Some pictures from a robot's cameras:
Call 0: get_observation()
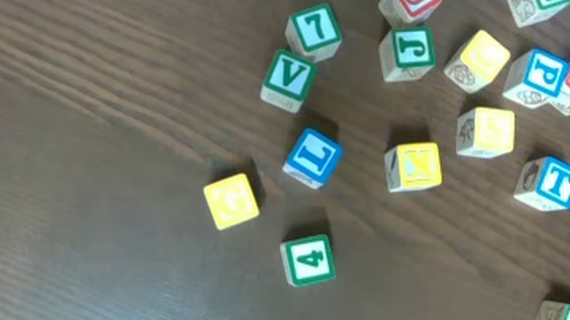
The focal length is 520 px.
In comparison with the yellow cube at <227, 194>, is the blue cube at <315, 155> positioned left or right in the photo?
right
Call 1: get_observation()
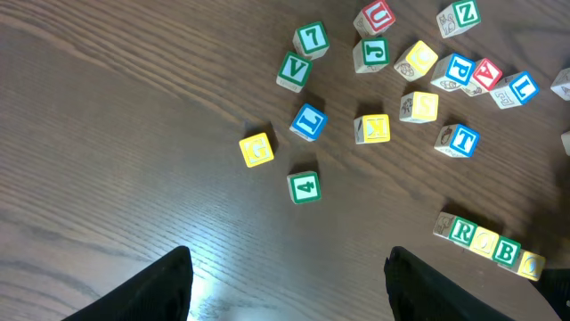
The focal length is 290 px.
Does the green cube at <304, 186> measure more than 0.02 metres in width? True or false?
true
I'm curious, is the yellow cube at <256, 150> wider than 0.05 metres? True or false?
false
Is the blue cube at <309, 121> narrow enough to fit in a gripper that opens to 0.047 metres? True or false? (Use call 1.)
true
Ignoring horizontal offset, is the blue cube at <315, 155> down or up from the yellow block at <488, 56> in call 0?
down
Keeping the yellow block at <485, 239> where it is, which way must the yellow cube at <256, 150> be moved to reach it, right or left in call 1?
right
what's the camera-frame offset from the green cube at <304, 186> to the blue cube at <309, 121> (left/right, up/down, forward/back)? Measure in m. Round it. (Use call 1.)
right 0.01 metres / up 0.07 metres / back 0.00 metres
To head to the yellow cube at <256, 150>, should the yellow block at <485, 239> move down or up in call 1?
up
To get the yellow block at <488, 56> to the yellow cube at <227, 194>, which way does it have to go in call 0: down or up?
down
